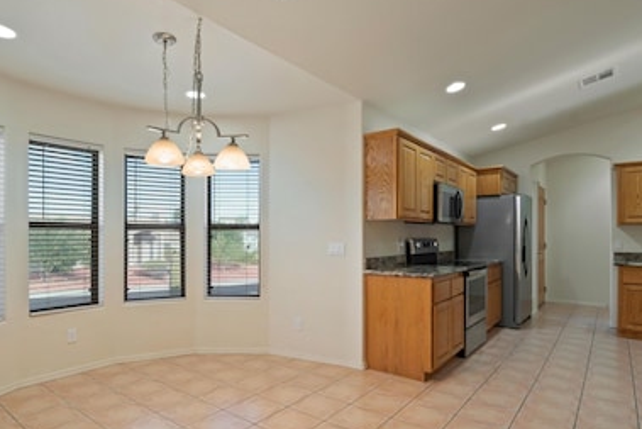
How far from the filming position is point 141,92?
11.5 feet

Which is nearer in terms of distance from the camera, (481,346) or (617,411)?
(617,411)

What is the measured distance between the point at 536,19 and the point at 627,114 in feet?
12.9

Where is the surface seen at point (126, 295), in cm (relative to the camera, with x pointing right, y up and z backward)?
(-202, -84, -388)

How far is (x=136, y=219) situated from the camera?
3.99 m

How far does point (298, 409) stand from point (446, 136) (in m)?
4.15

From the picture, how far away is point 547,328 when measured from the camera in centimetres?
566

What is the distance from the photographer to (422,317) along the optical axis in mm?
3552

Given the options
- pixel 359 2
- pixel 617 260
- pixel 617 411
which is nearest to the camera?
pixel 359 2

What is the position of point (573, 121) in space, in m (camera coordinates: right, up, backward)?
(3.50, 1.29, -5.84)

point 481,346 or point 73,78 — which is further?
point 481,346

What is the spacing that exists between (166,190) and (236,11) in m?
2.43

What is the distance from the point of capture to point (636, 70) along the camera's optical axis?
167 inches

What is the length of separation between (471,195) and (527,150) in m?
1.58

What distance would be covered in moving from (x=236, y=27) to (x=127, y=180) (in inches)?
88.9

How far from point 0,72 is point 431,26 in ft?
10.8

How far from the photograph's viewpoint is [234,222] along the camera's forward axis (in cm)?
435

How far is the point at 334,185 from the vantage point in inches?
158

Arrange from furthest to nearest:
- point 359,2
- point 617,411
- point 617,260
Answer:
point 617,260 > point 617,411 > point 359,2

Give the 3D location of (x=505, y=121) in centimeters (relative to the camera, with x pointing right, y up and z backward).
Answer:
(232, 118, -526)

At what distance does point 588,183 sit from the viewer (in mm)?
7489

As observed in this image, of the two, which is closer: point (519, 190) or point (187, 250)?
point (187, 250)

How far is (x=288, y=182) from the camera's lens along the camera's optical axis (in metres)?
4.24
